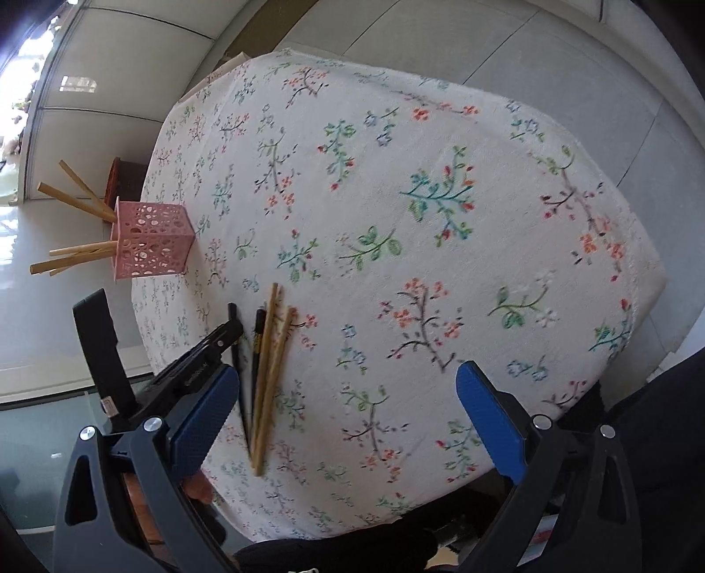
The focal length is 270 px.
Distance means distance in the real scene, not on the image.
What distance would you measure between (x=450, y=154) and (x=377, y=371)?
13.9cm

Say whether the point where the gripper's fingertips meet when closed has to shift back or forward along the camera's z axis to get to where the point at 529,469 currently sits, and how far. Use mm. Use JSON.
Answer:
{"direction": "back", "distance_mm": 84}

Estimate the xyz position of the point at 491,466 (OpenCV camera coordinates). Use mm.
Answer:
(93, 113, 131)

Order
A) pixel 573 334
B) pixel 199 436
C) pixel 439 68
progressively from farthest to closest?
pixel 439 68 → pixel 573 334 → pixel 199 436

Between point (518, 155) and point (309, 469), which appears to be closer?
point (518, 155)

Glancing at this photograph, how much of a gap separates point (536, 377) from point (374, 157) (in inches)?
6.37

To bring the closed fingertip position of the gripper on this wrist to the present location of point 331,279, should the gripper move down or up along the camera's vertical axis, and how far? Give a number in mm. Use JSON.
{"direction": "up", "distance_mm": 44}

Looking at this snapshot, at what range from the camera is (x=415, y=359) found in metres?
0.154

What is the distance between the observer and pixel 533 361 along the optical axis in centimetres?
11.6

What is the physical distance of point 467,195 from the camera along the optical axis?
5.08 inches

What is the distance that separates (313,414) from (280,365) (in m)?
0.051

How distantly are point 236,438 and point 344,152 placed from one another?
1.093 ft

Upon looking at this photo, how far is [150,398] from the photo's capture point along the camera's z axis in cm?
12.1

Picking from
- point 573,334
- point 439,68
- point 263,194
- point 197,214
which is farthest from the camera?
point 439,68

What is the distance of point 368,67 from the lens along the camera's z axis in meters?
0.185

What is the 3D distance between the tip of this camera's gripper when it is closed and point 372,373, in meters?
0.048

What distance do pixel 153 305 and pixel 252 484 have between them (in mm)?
348

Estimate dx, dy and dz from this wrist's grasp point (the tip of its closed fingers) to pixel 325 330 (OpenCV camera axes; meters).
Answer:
(-0.016, -0.009, 0.060)

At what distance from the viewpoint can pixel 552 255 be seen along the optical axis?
107 millimetres

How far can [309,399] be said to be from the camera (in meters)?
0.205

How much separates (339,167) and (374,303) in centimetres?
9.4

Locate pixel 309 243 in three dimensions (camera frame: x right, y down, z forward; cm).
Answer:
(-2.7, -3.4, 19.0)

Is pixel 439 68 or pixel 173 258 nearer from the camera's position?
pixel 173 258

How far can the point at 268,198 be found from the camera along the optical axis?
0.211m

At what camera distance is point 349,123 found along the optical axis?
0.163 m

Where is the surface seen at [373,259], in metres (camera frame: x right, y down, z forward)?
(0.016, -0.019, 0.164)

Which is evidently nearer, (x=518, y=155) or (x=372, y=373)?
(x=518, y=155)
